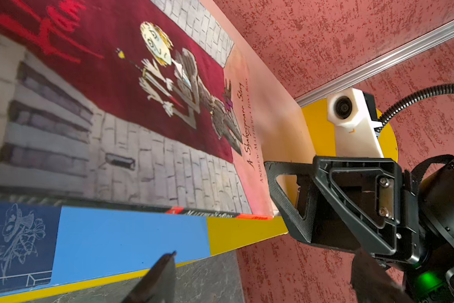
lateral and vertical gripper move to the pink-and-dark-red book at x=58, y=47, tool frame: left 6.5 centimeters, up 6.9 centimeters
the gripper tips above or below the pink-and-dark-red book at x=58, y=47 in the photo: below
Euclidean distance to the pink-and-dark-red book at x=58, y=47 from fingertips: 9.7 centimeters
